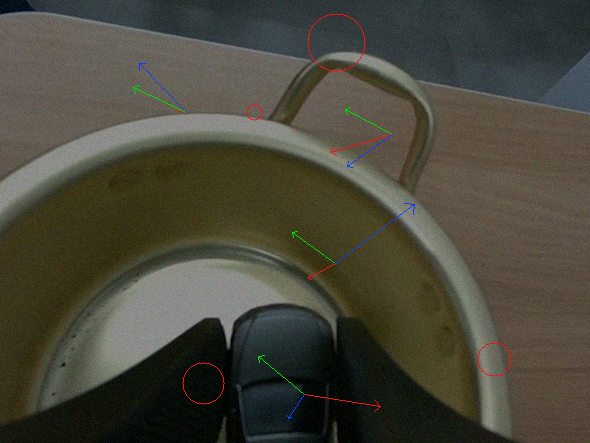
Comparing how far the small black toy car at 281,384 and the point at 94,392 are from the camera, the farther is the small black toy car at 281,384.
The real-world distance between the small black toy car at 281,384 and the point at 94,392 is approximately 41 mm.
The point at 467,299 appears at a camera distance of 146 mm.
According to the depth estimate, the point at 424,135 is 156 mm from the camera.
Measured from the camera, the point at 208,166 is 161 mm away.
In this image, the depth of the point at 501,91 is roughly 1322 mm.
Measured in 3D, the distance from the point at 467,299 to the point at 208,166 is 95 mm.
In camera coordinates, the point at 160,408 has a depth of 78 mm.
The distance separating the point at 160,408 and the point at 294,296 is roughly 128 mm.
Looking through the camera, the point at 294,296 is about 204 mm away.
